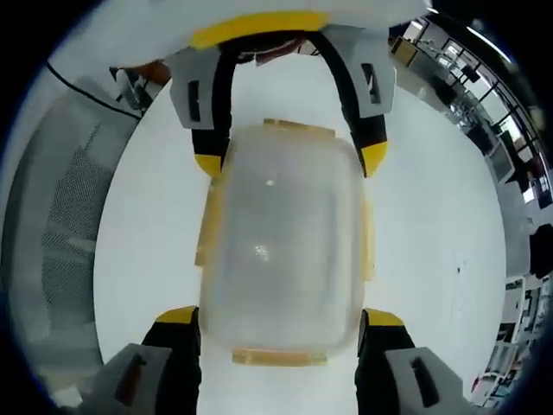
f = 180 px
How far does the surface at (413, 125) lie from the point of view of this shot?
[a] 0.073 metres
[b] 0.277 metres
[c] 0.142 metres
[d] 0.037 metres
[b] 0.277 metres

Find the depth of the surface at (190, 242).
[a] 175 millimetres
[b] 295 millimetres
[a] 175 millimetres

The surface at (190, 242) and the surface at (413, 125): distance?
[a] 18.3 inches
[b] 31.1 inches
[a] 18.3 inches

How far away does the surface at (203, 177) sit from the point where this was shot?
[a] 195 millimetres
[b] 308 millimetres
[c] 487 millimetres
[a] 195 millimetres

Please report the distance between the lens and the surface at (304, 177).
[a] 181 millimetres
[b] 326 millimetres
[a] 181 millimetres

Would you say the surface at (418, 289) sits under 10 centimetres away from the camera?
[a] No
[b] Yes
[a] No

